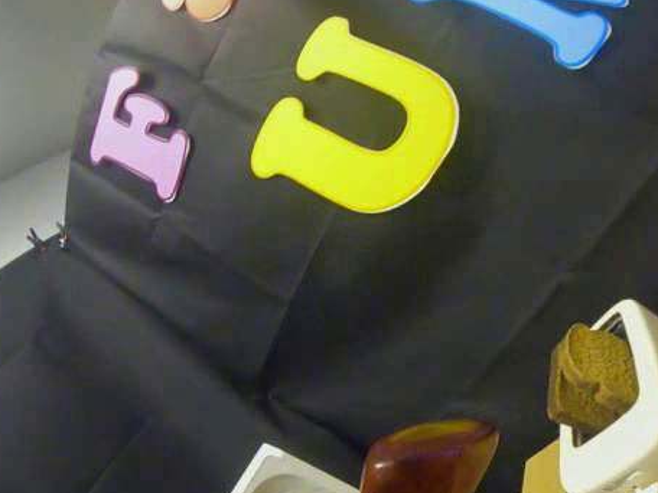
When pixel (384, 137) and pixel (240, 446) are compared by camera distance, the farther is pixel (240, 446).
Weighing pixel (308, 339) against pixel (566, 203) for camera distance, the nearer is pixel (566, 203).
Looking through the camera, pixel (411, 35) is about 62 cm away.
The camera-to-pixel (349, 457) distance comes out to 94 cm.
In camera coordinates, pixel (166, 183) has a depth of 94 cm.
